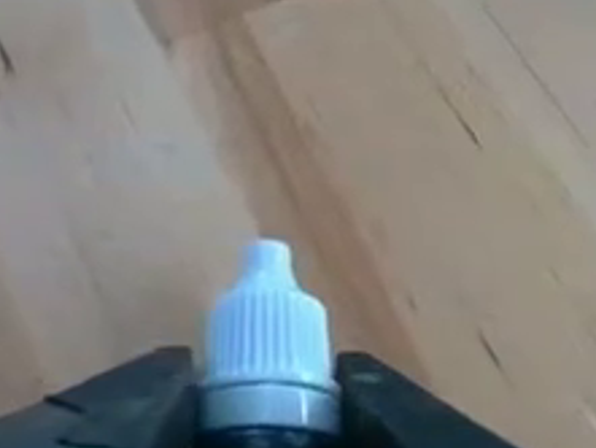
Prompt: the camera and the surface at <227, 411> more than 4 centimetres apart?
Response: yes

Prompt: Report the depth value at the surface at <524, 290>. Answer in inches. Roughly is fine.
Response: around 5 inches

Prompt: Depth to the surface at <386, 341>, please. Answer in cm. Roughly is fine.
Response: around 12 centimetres

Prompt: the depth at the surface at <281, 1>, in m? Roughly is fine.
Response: around 0.14 metres

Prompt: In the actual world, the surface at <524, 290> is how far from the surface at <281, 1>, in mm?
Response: around 58 millimetres

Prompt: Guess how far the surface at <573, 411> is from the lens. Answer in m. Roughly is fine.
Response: around 0.12 metres

